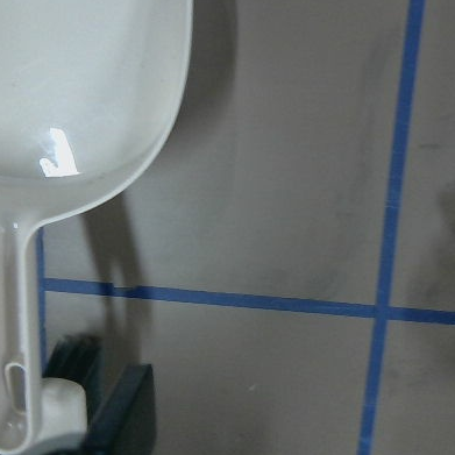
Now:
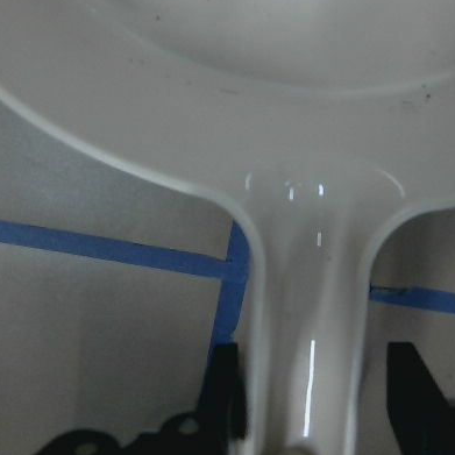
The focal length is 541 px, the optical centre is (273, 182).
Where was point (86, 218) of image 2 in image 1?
out of view
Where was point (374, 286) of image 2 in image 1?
[112, 287]
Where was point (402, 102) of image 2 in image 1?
[88, 183]
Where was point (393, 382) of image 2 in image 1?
on the gripper
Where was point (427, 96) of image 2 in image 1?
[99, 178]
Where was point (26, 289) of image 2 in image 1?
out of view
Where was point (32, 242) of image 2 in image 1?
out of view
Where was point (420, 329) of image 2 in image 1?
[146, 312]
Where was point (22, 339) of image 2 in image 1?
out of view
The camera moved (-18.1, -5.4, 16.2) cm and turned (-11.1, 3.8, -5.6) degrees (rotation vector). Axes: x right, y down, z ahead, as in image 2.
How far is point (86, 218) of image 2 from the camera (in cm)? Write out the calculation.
Match in image 1: out of view, so can't triangulate
Depth by eye: about 20.1 cm
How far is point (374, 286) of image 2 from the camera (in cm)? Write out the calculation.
Match in image 1: (112, 287)
Lens distortion: small
Without the rotation = (112, 287) rotated by (11.1, -3.8, 5.6) degrees = (70, 164)
Parallax in x = 70 - 374 = -304 px
Pixels from centre = 70 - 273 = -203 px
Depth = (focal length * move right - pixels from centre * move ahead) / parallax = (541 * (-18.1) - (-203) * 16.2) / (-304) = (-9792.1 - (-3288.6)) / (-304) = -6503.5 / (-304) = 21.4 cm
